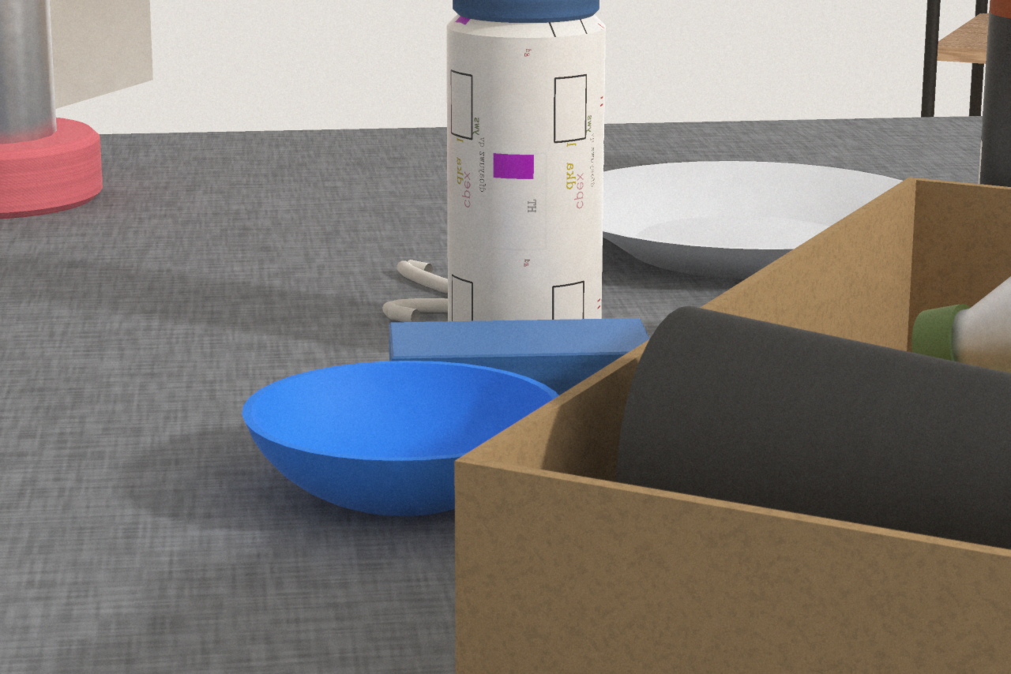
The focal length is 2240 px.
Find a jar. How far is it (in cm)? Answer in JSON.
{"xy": [525, 159], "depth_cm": 86.9}
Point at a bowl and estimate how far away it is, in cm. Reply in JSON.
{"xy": [386, 427], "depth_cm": 79.1}
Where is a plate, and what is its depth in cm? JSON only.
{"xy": [727, 211], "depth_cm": 113.8}
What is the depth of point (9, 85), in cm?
114.5
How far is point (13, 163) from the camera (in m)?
1.13
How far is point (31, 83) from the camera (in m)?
1.15
